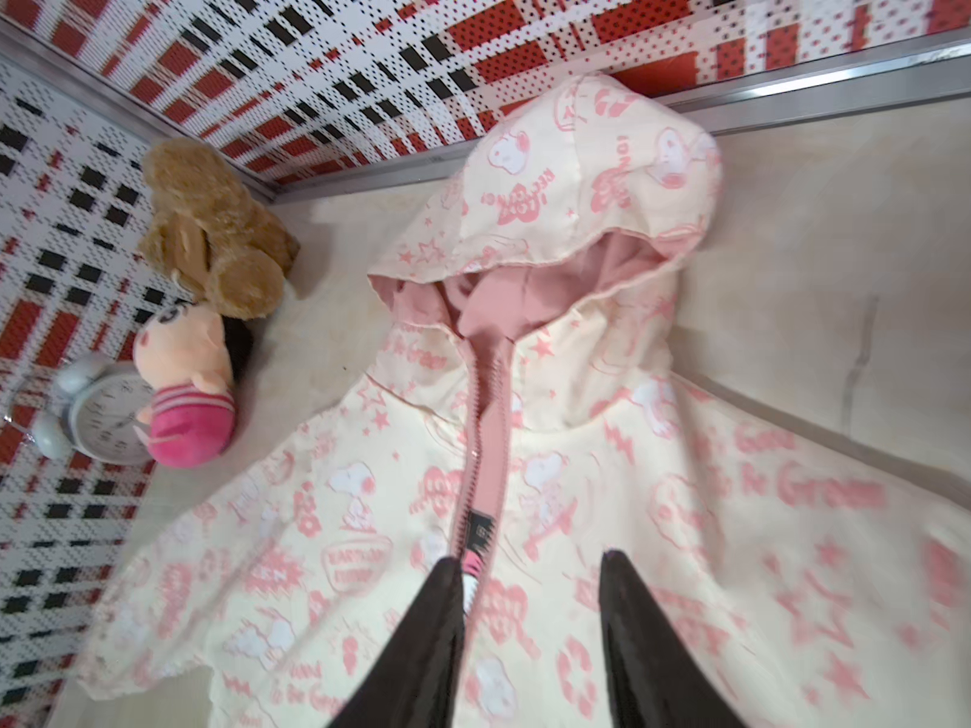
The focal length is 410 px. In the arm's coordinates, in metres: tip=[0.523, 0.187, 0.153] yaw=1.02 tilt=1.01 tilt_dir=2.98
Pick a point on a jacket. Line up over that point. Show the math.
Jacket: pixel (520, 446)
Where the gripper would land: (659, 579)
Offset right in the picture ≈ -0.078 m
Offset up in the picture ≈ 0.067 m
Picture right, in the arm's axes = (cos(yaw), sin(yaw)) = (cos(1.02), sin(1.02)) = (0.523, 0.852)
Picture up, in the arm's axes = (-sin(yaw), cos(yaw)) = (-0.852, 0.523)
Move = offset right × picture right + offset up × picture up = -0.078 × (0.523, 0.852) + 0.067 × (-0.852, 0.523) = (-0.098, -0.031) m
New position = tip + move = (0.523, 0.187) + (-0.098, -0.031) = (0.425, 0.156) m
Length of the move = √((-0.098)² + (-0.031)²) = 0.103 m
Lined up already (within 0.02 m)? 0.103 ≥ 0.02, so no
